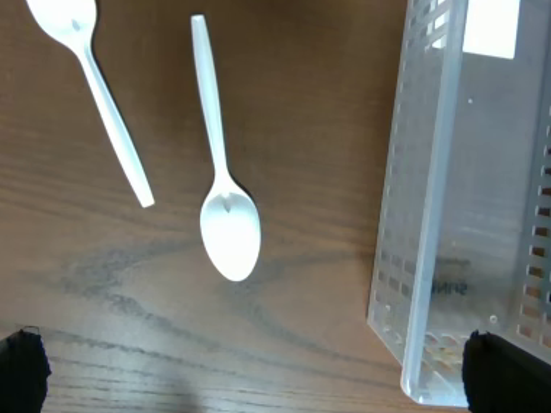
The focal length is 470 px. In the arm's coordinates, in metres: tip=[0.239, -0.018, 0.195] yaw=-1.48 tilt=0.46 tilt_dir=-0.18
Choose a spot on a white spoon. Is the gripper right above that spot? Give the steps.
White spoon: pixel (228, 210)
Spot straight below the gripper: (205, 241)
Error right in the image: about 0.014 m
Error up in the image: about 0.020 m
Image right, in the arm's axes = (cos(yaw), sin(yaw)) = (cos(-1.48), sin(-1.48)) = (0.091, -0.996)
Image up, in the arm's axes = (-sin(yaw), cos(yaw)) = (0.996, 0.091)
Move = error right * image right + error up * image up = 0.014 * (0.091, -0.996) + 0.020 * (0.996, 0.091) = (0.021, -0.012) m
Target = tip + move = (0.239, -0.018) + (0.021, -0.012) = (0.260, -0.030) m
Distance to move = sqrt(0.021^2 + (-0.012)^2) = 0.024 m
Lined up (within 0.02 m)? 0.024 >= 0.02, so no
